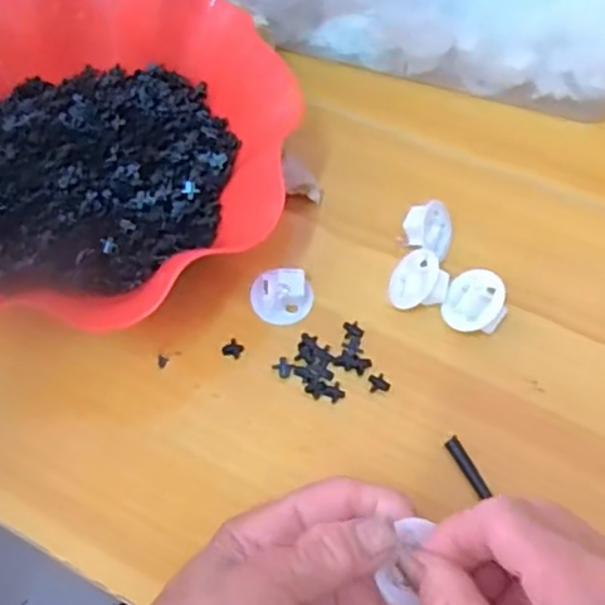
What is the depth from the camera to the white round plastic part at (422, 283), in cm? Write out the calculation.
Opposite edges: (415, 249), (415, 308)
Physical span parallel to the image plane ≈ 3.1 cm
Apparent span = 308 − 249 = 59 px
Focal length ≈ 730 px
Depth = focal length × physical span ÷ apparent span = 730 × 3.1 ÷ 59 = 38.4 cm
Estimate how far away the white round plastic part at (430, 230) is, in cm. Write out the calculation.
Opposite edges: (439, 200), (439, 261)
Physical span parallel to the image plane ≈ 3.3 cm
Apparent span = 261 − 200 = 61 px
Depth = focal length × physical span ÷ apparent span = 730 × 3.3 ÷ 61 = 39.5 cm
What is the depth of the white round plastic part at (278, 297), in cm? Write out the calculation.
Opposite edges: (249, 297), (313, 297)
Physical span parallel to the image plane ≈ 3.3 cm
Apparent span = 313 − 249 = 64 px
Depth = focal length × physical span ÷ apparent span = 730 × 3.3 ÷ 64 = 37.6 cm
